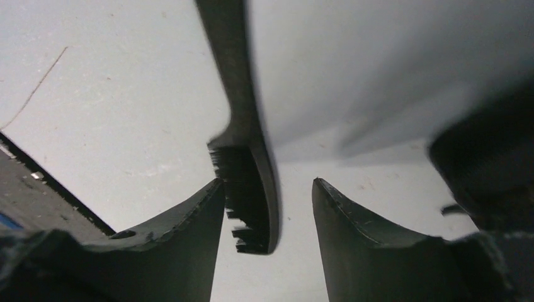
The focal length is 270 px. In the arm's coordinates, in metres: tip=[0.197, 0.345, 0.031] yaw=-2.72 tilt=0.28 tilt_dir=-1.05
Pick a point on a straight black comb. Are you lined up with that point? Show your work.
Straight black comb: at (238, 148)
Going straight down, the gripper lands at: (269, 166)
Offset right in the image ≈ -0.018 m
Offset up in the image ≈ 0.014 m
Image right, in the arm's axes = (cos(yaw), sin(yaw)) = (cos(-2.72), sin(-2.72)) = (-0.912, -0.409)
Image up, in the arm's axes = (-sin(yaw), cos(yaw)) = (0.409, -0.912)
Move = offset right × image right + offset up × image up = -0.018 × (-0.912, -0.409) + 0.014 × (0.409, -0.912) = (0.022, -0.005) m
Target = tip + move = (0.197, 0.345) + (0.022, -0.005) = (0.219, 0.340) m
Length of the move = √(0.022² + (-0.005)²) = 0.023 m
Lined up (within 0.02 m)? 0.023 ≥ 0.02, so no
